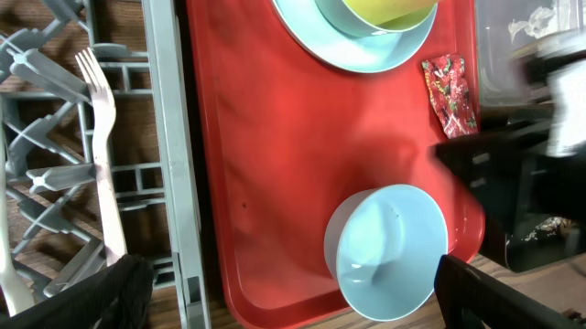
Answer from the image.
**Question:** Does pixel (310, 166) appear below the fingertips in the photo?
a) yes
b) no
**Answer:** b

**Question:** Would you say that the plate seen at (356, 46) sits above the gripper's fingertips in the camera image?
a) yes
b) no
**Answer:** a

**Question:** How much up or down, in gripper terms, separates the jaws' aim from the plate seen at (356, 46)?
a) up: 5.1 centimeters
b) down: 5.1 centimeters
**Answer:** a

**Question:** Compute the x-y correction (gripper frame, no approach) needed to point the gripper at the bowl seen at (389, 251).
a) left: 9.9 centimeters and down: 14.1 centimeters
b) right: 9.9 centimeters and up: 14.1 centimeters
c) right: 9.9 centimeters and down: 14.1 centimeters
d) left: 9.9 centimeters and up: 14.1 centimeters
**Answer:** c

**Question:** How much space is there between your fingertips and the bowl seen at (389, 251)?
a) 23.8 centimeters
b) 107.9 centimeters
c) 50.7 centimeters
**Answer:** a

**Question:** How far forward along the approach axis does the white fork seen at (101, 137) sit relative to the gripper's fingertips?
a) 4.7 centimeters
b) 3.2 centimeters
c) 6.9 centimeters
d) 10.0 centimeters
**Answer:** d

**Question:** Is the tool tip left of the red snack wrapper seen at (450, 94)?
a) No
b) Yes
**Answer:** b

